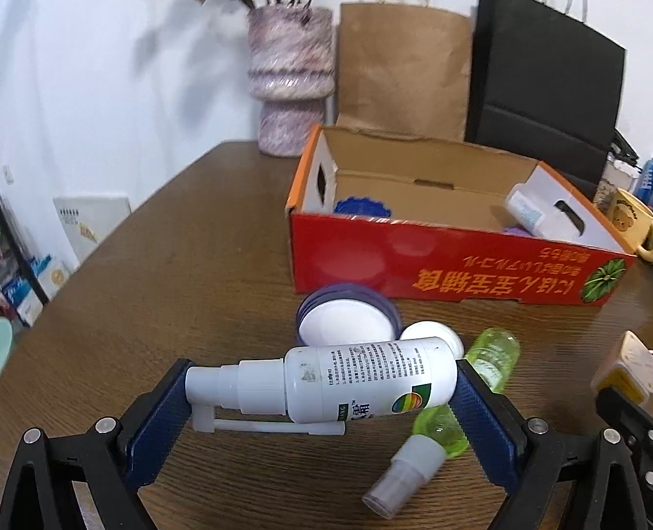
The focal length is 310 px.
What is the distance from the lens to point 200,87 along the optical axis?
1.583 ft

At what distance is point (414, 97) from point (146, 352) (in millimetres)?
450

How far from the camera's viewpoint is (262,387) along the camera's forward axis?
0.090 meters

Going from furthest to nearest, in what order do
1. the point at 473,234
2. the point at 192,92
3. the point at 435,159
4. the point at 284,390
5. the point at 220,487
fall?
the point at 192,92 > the point at 435,159 > the point at 473,234 > the point at 220,487 > the point at 284,390

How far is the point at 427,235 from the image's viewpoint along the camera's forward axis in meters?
0.179

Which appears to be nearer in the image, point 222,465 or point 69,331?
point 222,465

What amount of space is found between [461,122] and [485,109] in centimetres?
5.4

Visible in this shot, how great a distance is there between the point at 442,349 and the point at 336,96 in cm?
48.0

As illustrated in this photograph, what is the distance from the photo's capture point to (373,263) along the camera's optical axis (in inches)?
7.80

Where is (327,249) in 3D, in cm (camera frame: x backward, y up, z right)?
(-19.3, 1.0, 0.1)

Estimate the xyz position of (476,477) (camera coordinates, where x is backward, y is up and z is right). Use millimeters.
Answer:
(-119, -113, 81)

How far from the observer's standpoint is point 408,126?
415 mm

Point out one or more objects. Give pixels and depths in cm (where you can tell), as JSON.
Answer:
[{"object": "purple-rimmed lid", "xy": [348, 319], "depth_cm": 20.2}, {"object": "white cap", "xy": [437, 334]}, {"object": "white spray bottle", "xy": [353, 386], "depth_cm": 9.0}, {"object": "wooden table", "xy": [125, 307], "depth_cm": 20.2}]

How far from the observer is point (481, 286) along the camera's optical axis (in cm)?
20.7

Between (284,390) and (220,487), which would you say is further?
(220,487)

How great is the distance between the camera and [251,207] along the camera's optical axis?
321mm

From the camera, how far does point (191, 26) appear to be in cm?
40.1

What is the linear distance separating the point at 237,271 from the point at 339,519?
0.193 m
